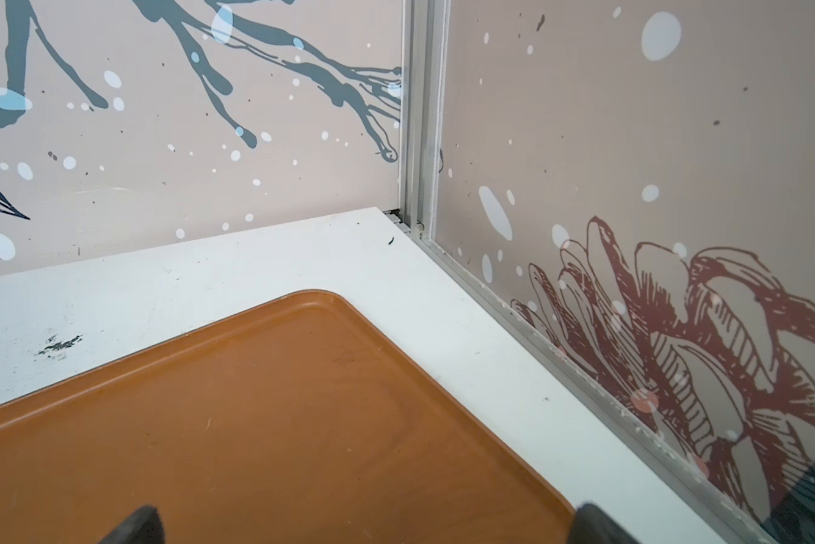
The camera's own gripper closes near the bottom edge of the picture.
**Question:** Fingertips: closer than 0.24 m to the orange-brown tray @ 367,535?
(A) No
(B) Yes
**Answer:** B

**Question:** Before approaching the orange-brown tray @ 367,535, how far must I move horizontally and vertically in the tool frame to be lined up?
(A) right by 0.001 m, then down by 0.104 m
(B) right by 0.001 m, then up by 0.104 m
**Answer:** A

